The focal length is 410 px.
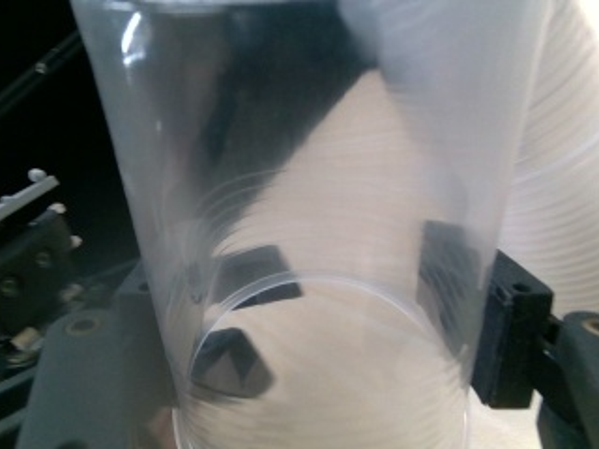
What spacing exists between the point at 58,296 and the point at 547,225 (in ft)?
0.658

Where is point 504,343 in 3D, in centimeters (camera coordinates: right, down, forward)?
(3.7, 2.2, 7.6)

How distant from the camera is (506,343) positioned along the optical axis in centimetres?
7.5

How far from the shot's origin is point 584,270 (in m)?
0.146

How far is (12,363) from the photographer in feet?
0.510

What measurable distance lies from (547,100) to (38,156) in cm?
122.5

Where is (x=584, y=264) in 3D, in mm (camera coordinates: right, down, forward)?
(98, 14, 145)

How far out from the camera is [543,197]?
0.430 ft

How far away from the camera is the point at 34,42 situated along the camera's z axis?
1.020 metres

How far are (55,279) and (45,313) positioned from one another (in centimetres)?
1.6

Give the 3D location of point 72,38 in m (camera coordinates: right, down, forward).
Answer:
(-0.607, -0.498, 1.048)

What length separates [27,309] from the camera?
0.556 feet

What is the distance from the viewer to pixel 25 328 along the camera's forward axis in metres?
0.167

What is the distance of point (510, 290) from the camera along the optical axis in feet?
0.246

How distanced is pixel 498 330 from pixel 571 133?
0.253 ft

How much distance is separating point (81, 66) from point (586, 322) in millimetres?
1275

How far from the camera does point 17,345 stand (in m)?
0.162

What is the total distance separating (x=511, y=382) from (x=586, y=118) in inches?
3.38
